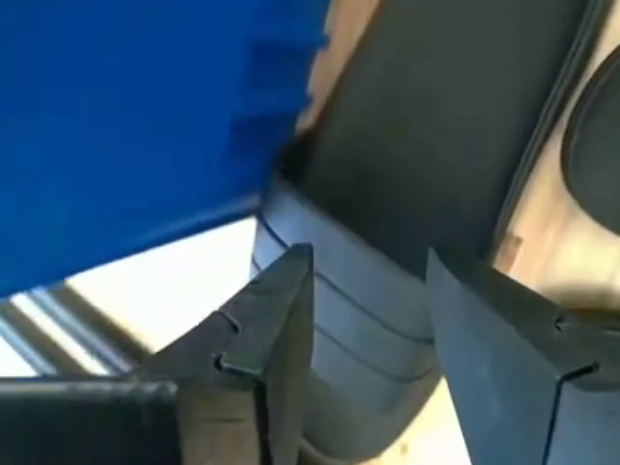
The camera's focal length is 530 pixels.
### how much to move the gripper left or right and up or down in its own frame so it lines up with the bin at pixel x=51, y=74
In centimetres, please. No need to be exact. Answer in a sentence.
It's 8 cm left and 3 cm up in the gripper's frame.

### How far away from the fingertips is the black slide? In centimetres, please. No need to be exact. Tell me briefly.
10 cm from the fingertips.

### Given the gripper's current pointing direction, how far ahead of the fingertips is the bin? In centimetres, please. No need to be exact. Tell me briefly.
4 cm.

